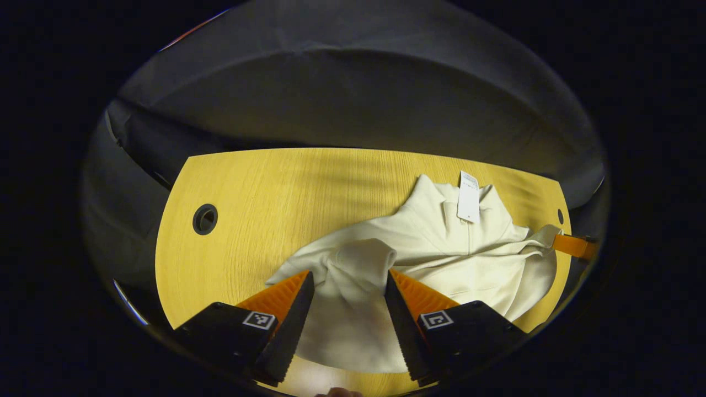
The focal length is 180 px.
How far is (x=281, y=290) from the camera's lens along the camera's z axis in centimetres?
10.3

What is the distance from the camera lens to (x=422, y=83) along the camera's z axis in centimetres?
14.7

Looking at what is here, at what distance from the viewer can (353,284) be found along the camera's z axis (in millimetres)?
159

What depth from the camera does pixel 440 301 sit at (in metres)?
0.09

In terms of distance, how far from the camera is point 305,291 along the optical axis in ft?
0.40

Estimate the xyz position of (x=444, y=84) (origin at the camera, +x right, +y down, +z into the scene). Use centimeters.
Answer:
(10.6, -15.8, 13.6)

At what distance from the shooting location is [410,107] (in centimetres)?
18.7

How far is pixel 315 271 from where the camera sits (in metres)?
0.17

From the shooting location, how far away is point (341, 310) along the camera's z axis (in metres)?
0.16

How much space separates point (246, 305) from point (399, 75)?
27.8 centimetres

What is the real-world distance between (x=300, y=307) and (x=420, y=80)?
27.3 centimetres

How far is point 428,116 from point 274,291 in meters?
0.27

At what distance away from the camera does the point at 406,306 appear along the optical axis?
0.287 ft

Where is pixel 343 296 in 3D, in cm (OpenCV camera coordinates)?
(-0.9, 10.6, 15.8)

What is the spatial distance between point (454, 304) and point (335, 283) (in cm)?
12.0

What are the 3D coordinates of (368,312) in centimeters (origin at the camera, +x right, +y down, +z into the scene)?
(1.6, 12.6, 14.9)
